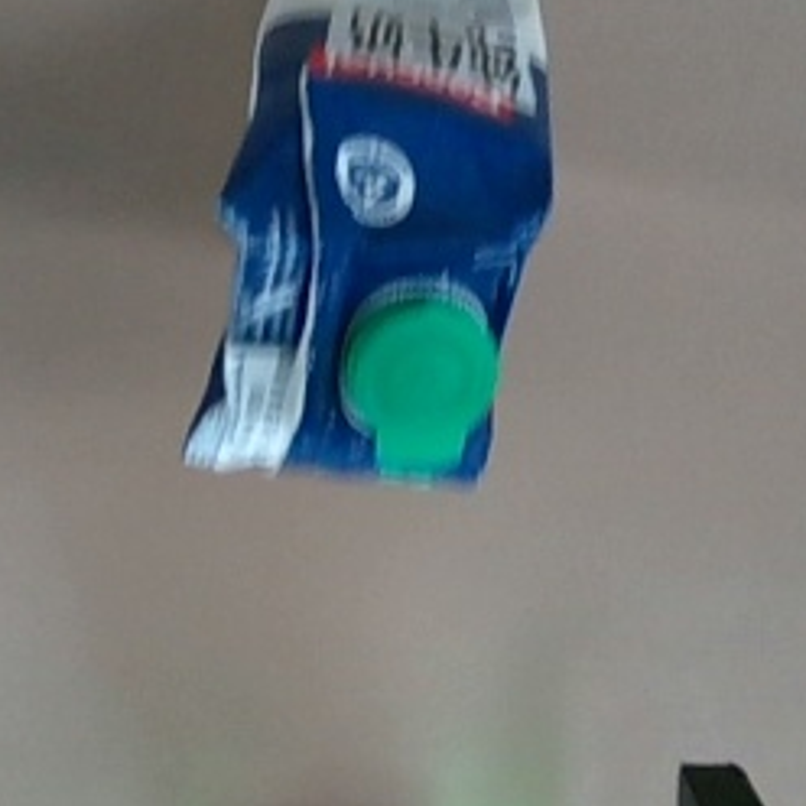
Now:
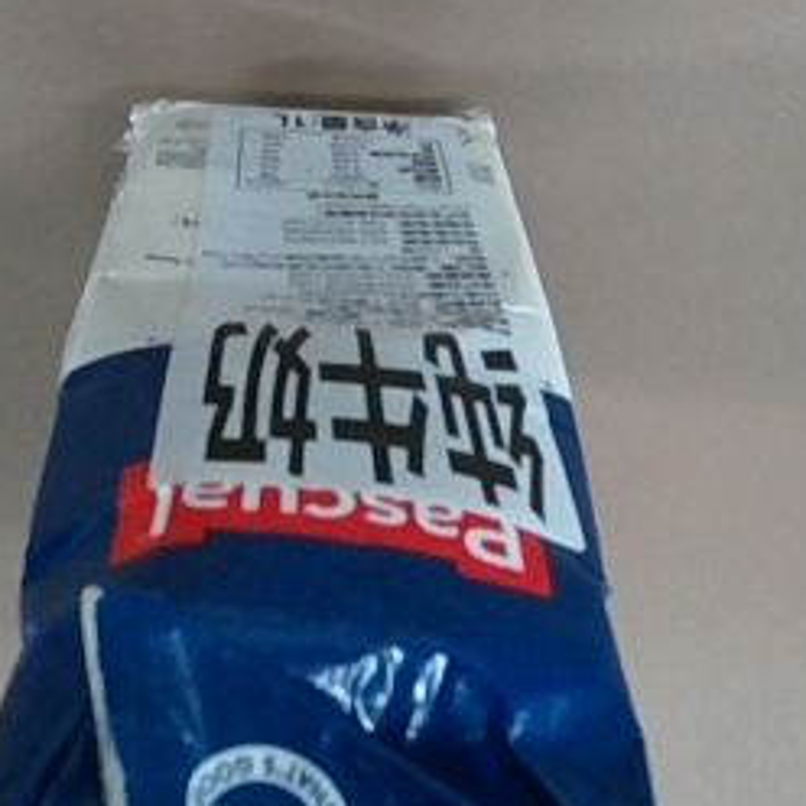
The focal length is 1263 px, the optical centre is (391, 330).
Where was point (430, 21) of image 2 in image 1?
out of view
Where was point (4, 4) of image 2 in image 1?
out of view
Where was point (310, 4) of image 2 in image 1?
out of view
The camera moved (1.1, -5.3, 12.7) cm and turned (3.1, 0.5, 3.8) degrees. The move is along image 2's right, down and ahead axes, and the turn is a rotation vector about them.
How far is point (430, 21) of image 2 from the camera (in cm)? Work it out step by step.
In image 1: out of view, so can't triangulate
Estimated depth: about 27.5 cm
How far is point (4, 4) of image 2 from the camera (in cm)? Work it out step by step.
In image 1: out of view, so can't triangulate
Estimated depth: about 27.2 cm
